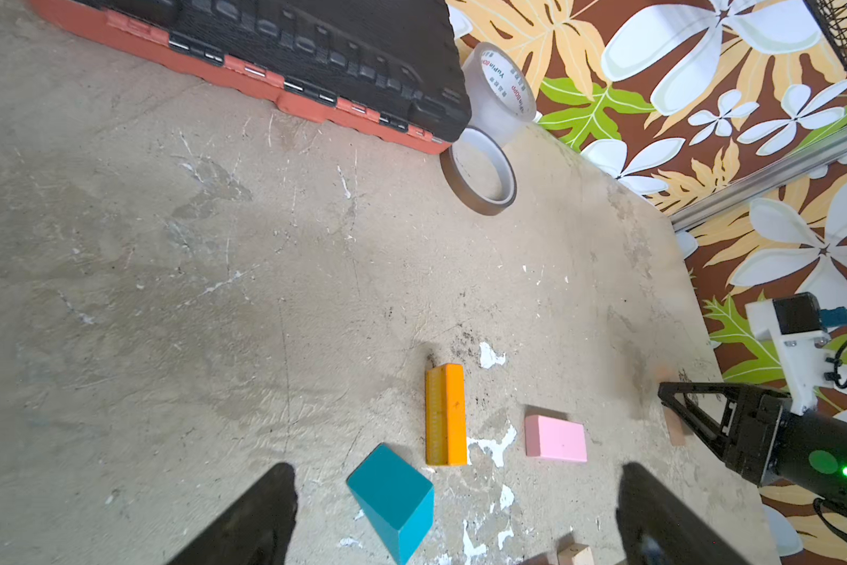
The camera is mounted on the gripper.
From the camera's viewpoint, is the teal block located at (393, 493) to the left of the gripper? True or false?
True
For the plain yellow block located at (444, 380) to reach the location of the teal block located at (393, 493), what distances along the camera's left/right, up/down and forward/back are needed? Roughly is fine.
1 in to the left, 2 in down and 1 in back
